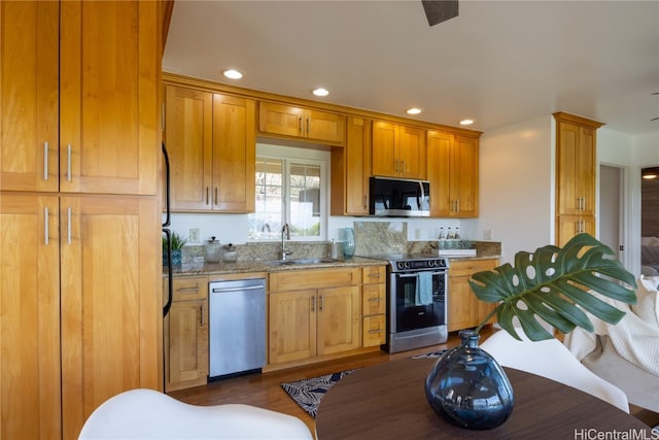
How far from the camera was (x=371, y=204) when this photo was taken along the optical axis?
12.4 feet

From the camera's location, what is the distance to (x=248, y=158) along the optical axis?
3.14 m

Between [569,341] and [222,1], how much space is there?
2.95 metres

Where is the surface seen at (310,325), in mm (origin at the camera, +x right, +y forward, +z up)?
(-168, 3115, -924)

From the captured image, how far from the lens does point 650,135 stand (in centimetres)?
453

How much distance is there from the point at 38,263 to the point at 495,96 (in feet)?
11.7

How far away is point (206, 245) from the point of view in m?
3.18

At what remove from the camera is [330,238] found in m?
3.90

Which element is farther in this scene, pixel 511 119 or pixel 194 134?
pixel 511 119

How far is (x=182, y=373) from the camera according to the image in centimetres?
260

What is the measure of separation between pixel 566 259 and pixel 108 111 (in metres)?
1.88

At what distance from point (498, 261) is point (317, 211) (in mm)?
2244

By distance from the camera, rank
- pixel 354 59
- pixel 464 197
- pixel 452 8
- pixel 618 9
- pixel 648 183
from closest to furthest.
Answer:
pixel 452 8 < pixel 618 9 < pixel 354 59 < pixel 464 197 < pixel 648 183

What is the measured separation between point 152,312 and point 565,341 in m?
2.52

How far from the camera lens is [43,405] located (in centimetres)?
153

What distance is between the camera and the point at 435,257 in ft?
12.5

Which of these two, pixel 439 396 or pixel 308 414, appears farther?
pixel 308 414

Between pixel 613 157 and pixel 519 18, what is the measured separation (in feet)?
11.6

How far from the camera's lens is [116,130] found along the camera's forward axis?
1652 mm

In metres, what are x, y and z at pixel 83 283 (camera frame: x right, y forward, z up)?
(-1.11, 1.61, -0.29)

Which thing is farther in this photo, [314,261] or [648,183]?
[648,183]

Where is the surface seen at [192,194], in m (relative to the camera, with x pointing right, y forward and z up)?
(-1.14, 2.94, 0.21)

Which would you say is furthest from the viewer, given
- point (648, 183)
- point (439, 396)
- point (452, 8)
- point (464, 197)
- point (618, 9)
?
point (648, 183)
